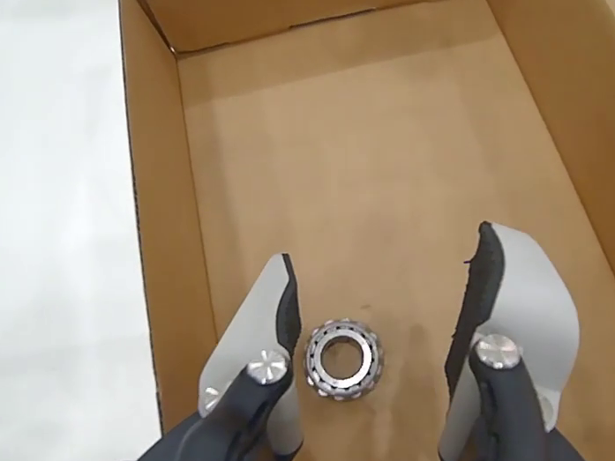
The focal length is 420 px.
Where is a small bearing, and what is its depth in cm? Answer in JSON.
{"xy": [334, 331], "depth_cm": 19.0}
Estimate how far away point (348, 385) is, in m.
0.183
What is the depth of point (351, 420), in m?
0.190
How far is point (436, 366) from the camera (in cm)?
19.6
